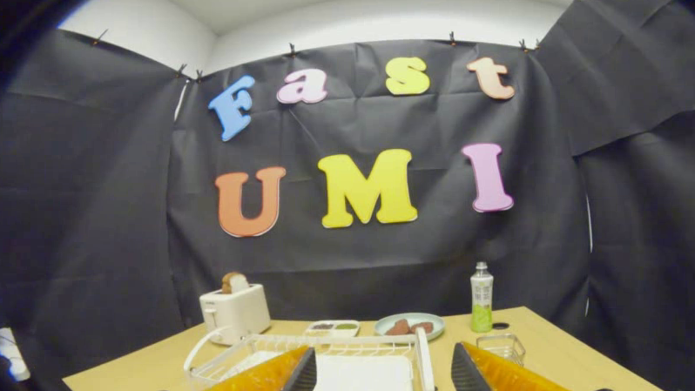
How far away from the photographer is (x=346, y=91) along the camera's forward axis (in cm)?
116.7

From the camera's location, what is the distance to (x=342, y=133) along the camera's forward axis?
3.662ft

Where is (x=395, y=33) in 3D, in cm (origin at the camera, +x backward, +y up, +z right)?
(-125.0, 102.3, 20.9)

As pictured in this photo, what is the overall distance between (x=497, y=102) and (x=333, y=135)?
0.737 m

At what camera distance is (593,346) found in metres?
0.619

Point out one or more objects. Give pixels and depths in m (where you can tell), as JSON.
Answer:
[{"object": "white toaster", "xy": [234, 310], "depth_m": 0.665}, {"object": "small clear basket", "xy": [501, 347]}, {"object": "small dish", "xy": [333, 326], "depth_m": 0.767}, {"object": "white dish rack", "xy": [353, 371], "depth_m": 0.454}, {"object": "green bottle", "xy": [482, 297], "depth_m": 0.627}]

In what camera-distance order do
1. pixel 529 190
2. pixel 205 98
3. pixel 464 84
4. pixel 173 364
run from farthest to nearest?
pixel 205 98 > pixel 464 84 > pixel 529 190 > pixel 173 364

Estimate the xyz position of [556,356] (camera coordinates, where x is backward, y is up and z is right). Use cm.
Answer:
(-35.8, -36.4, 42.3)

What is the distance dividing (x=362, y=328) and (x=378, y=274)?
0.844 ft

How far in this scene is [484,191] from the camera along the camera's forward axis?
967 mm

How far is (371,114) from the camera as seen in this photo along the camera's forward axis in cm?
112.5

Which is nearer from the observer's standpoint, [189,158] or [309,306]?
[309,306]

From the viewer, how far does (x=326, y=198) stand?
1.064 meters

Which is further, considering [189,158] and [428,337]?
[189,158]

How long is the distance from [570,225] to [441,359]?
0.832 metres

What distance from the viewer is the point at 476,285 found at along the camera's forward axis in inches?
25.37

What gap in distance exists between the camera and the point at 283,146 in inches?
44.67

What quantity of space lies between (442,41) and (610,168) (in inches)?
41.72
